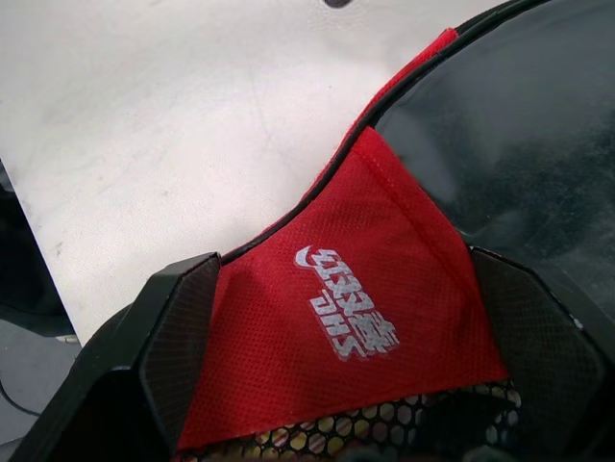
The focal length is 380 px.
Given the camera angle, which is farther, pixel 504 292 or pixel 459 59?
pixel 459 59

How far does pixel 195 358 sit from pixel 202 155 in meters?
0.097

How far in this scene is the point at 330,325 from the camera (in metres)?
0.092

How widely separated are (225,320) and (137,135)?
11.2 centimetres

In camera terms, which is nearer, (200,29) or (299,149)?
(299,149)

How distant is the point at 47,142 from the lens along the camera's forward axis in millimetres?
179

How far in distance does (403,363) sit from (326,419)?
22 mm

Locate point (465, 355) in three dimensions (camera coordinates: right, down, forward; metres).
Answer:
(0.039, 0.030, 0.089)

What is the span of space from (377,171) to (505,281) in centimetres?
4.6

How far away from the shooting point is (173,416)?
0.225ft

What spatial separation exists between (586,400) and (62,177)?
192 mm

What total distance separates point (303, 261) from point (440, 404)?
47 mm

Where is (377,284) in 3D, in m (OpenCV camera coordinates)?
(0.019, 0.014, 0.098)

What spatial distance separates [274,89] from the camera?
169 mm

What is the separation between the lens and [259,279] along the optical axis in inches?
4.03

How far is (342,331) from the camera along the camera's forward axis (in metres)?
0.091

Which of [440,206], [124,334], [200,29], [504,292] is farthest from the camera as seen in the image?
[200,29]

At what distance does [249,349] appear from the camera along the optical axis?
92mm

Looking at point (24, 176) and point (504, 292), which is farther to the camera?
point (24, 176)

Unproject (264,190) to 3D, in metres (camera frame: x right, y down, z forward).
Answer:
(-0.014, -0.015, 0.144)

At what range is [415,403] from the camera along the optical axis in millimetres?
86

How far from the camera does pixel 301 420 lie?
0.083m

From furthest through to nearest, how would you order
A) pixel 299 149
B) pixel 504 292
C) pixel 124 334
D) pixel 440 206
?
pixel 299 149
pixel 440 206
pixel 504 292
pixel 124 334
